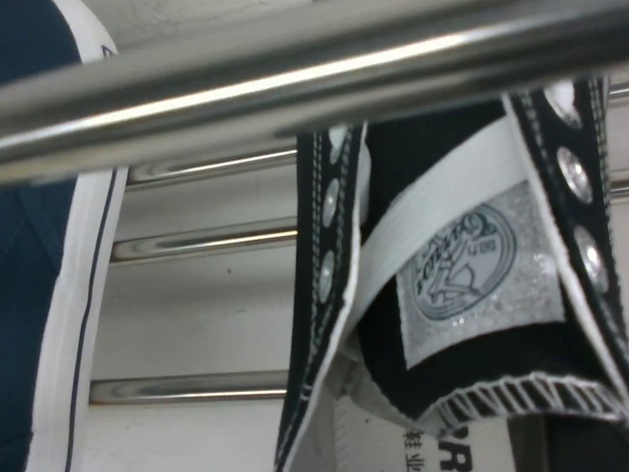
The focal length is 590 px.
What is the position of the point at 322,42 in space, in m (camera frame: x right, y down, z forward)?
(0.001, -0.020, 0.061)

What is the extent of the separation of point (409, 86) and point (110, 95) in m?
0.033

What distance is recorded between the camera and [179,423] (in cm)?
28.1

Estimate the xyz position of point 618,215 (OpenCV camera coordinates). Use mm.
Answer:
(125, -9, 247)

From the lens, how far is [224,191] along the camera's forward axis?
0.330 metres

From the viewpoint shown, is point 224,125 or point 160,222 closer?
point 224,125

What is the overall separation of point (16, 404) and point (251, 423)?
0.105 meters

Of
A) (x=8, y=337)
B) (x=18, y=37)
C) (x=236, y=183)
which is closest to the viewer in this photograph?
(x=8, y=337)

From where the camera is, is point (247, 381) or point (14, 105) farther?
point (247, 381)

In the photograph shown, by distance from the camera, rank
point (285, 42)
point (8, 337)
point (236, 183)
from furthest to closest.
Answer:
point (236, 183) > point (8, 337) > point (285, 42)

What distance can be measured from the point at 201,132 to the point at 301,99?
13 millimetres

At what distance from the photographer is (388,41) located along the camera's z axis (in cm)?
5.9

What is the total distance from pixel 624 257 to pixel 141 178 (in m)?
0.208

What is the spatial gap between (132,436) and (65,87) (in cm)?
25.4

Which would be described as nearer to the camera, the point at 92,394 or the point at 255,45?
the point at 255,45

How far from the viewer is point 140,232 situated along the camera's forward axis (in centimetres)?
33.8

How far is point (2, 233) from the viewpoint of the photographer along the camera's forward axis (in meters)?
0.213

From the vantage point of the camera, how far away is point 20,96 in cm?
7.1

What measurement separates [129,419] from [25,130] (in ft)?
0.825

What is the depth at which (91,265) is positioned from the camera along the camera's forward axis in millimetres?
231

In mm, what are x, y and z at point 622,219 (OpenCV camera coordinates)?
(127, -7, 246)

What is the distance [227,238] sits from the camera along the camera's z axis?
0.788 ft

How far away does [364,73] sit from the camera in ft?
0.198
